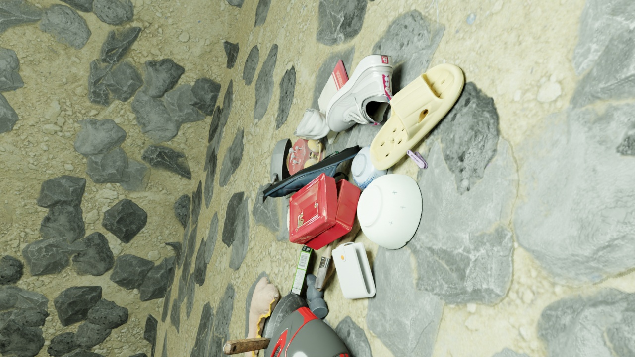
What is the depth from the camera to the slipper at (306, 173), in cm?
111.3
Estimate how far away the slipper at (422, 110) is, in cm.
89.3
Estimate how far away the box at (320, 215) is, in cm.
105.2
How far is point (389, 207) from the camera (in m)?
0.87
